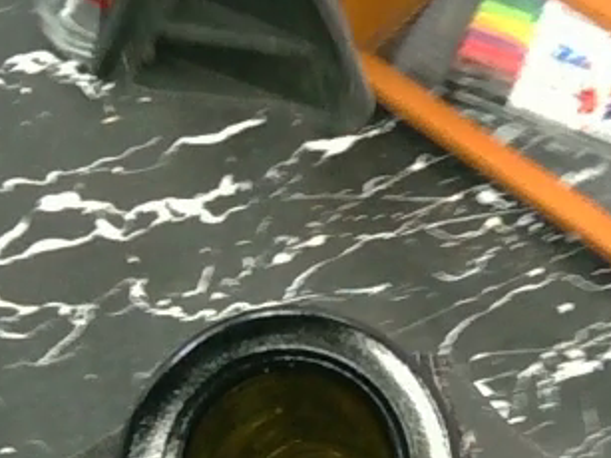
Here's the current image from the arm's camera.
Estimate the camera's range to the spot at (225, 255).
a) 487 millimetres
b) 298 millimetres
a
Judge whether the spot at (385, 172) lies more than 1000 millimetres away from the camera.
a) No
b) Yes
a
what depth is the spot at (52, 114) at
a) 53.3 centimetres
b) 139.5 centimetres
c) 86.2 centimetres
a
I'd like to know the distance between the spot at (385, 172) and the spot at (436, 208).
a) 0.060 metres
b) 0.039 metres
b
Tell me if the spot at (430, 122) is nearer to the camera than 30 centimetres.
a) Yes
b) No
b
